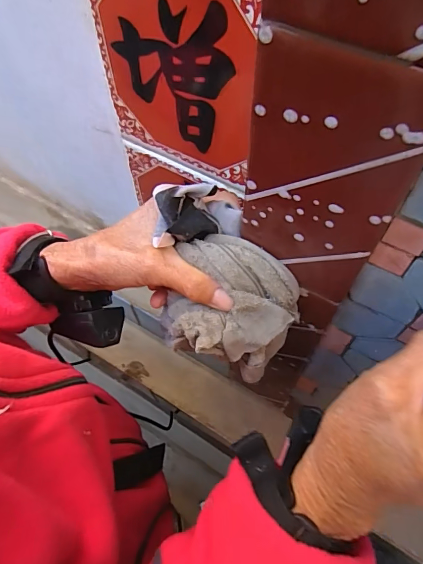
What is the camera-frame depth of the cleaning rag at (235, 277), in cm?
26.3
